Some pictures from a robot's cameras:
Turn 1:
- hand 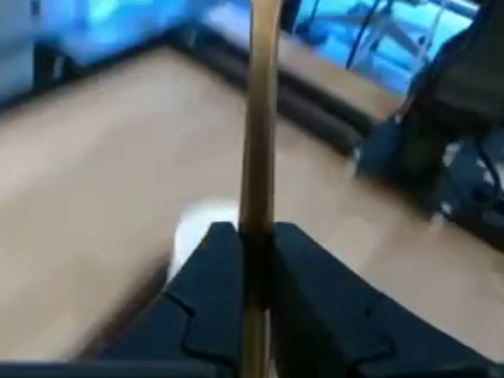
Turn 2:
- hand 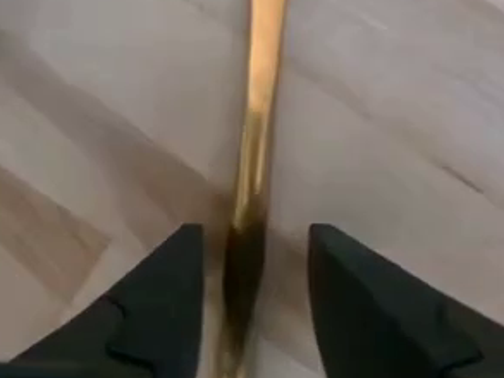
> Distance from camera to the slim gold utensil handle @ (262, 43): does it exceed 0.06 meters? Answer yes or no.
yes
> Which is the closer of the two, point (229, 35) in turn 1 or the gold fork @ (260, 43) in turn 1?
gold fork @ (260, 43) in turn 1
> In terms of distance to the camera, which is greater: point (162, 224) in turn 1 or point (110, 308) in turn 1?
point (162, 224) in turn 1
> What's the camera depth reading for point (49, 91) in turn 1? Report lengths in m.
0.622
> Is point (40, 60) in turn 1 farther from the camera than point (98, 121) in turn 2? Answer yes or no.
yes
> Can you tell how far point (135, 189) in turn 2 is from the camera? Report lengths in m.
0.108
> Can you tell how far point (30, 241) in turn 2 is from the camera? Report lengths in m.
0.108
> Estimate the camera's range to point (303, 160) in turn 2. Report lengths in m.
0.110
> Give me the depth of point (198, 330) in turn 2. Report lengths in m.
0.094
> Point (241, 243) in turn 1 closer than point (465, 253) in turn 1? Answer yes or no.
yes
